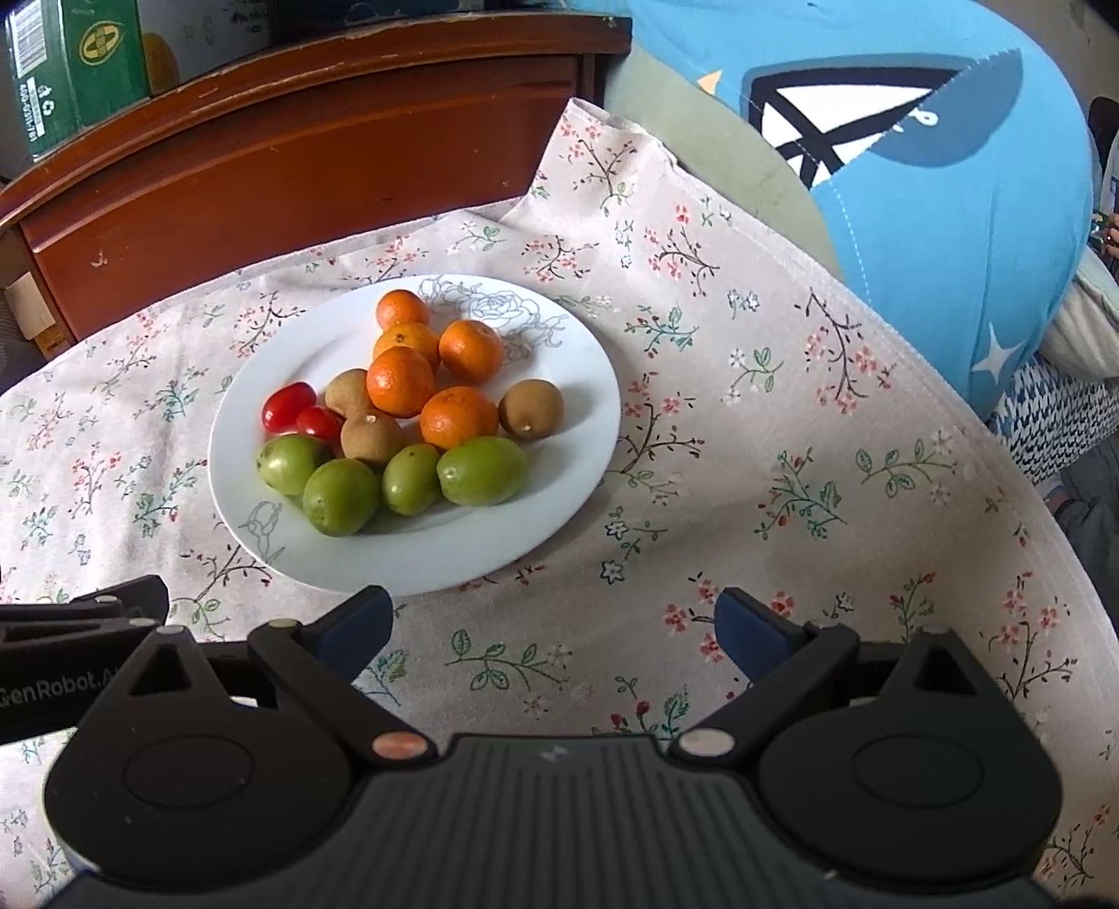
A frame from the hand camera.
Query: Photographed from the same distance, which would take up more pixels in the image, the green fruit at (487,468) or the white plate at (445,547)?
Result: the white plate
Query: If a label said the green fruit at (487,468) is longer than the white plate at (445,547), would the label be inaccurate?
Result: yes
